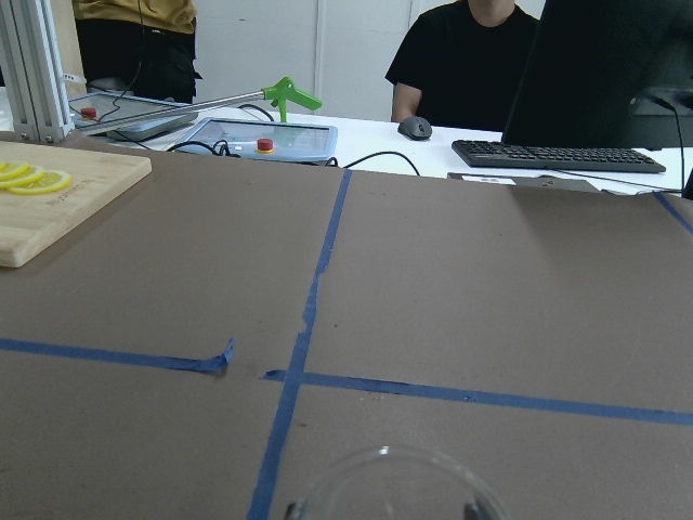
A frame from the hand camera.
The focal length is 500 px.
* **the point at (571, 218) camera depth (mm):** 578
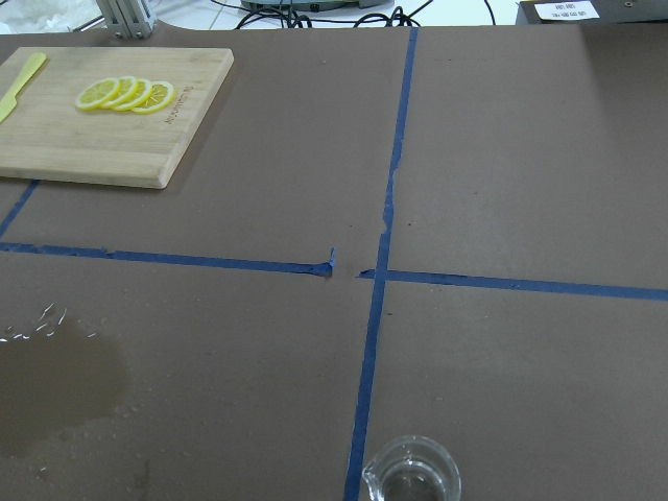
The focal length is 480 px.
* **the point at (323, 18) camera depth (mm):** 878
